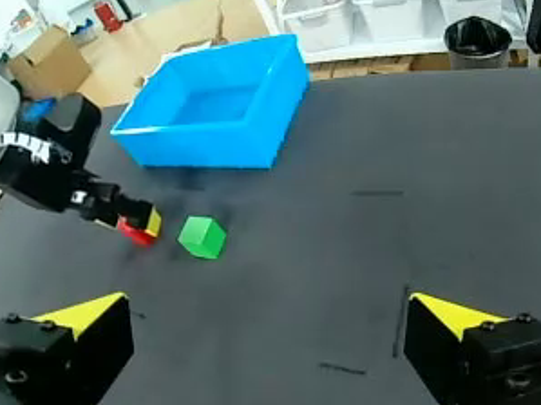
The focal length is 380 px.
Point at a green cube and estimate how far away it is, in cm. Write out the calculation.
Position in the image: (203, 237)
Edge pixels: (182, 229), (223, 243)
Size in the image = √((223 − 182)² + (243 − 229)²) = 43 px
Physical size ≈ 4.2 cm
Distance = focal length × physical size ÷ size in the image = 380 × 4.2 ÷ 43 = 37.1 cm
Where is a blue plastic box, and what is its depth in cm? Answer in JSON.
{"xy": [216, 107], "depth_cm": 54.3}
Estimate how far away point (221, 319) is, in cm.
31.3
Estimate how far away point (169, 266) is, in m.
0.376
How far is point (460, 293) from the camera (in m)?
0.251
